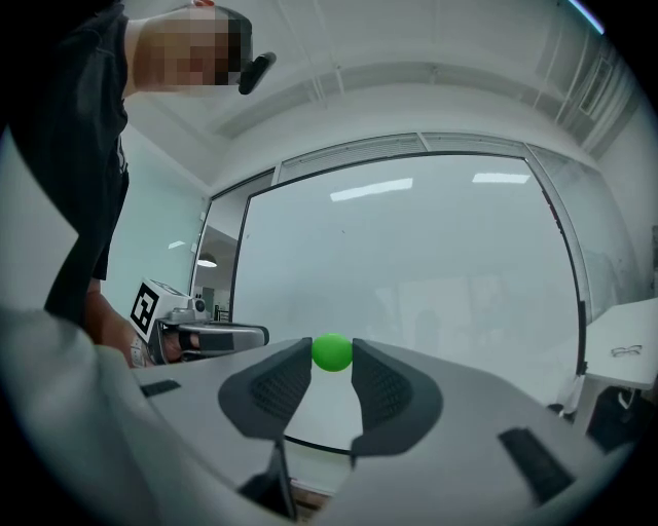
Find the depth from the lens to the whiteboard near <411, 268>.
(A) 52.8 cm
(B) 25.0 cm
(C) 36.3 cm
C
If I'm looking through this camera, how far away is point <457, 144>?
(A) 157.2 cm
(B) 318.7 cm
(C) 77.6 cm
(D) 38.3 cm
C
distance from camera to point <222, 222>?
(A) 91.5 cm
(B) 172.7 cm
B
